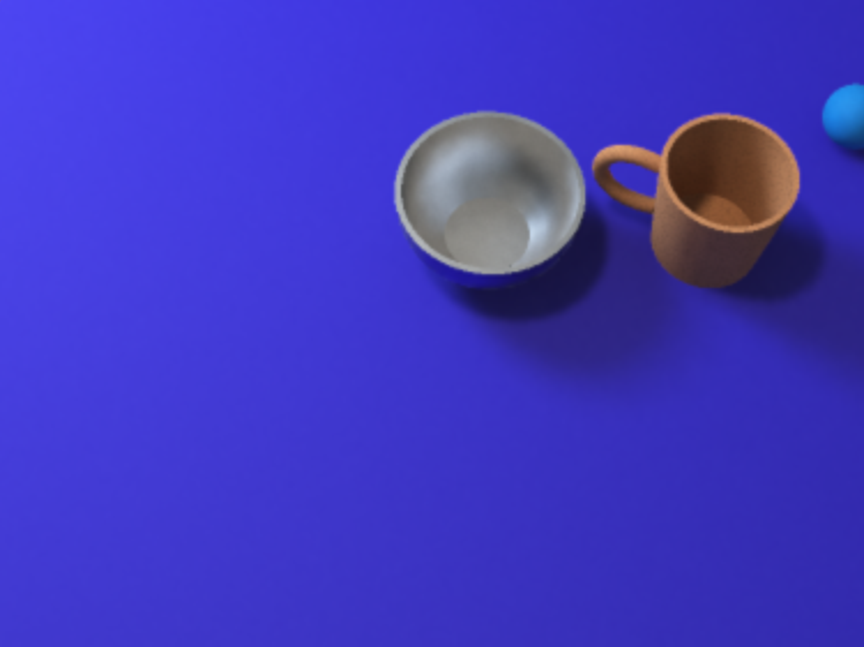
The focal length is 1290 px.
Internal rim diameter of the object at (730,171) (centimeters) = 7.0 cm
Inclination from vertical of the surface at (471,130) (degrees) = 8 degrees
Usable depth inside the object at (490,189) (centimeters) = 4.9 cm
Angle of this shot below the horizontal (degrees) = 64 degrees
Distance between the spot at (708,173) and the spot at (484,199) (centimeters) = 13.3 cm
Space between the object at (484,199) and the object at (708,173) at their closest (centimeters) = 1.1 cm
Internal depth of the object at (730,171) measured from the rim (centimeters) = 7.1 cm
